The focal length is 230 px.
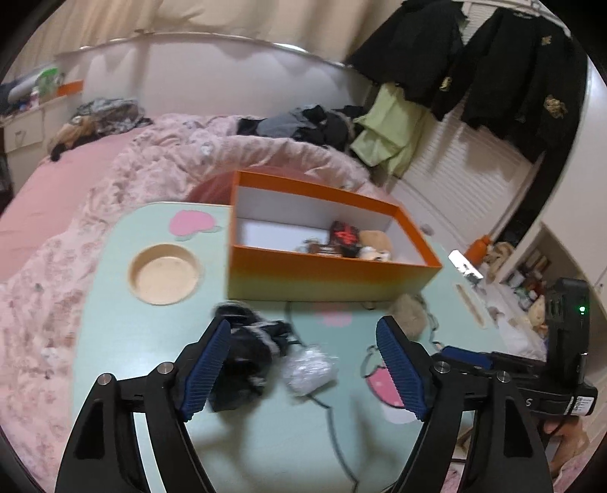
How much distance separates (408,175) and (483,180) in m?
0.430

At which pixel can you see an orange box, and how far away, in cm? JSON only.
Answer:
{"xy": [330, 273], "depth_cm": 20.6}

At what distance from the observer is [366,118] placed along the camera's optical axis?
1.017m

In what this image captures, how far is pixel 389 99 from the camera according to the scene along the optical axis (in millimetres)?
903

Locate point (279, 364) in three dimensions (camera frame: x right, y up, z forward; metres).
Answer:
(-0.020, -0.088, 0.180)

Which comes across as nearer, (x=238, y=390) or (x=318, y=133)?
(x=238, y=390)

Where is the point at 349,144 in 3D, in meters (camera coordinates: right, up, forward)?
(0.261, 0.637, 1.183)

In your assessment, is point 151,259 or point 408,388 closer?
point 408,388

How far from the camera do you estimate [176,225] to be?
0.256 metres

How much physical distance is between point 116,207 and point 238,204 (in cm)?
36.7

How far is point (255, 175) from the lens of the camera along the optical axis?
253 mm

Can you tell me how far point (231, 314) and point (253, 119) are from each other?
1.131 metres

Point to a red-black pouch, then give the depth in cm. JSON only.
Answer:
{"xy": [343, 236], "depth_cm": 28.7}

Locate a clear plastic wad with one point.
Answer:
[309, 366]

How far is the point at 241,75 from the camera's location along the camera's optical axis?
97.6cm

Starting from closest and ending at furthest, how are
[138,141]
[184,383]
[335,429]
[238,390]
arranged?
[184,383], [238,390], [335,429], [138,141]

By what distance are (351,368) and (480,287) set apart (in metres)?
0.812

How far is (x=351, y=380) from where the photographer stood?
0.187 metres

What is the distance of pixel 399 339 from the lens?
91 mm

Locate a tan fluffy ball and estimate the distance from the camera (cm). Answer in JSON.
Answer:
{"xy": [408, 314], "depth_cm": 22.6}

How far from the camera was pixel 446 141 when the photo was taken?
0.827 metres
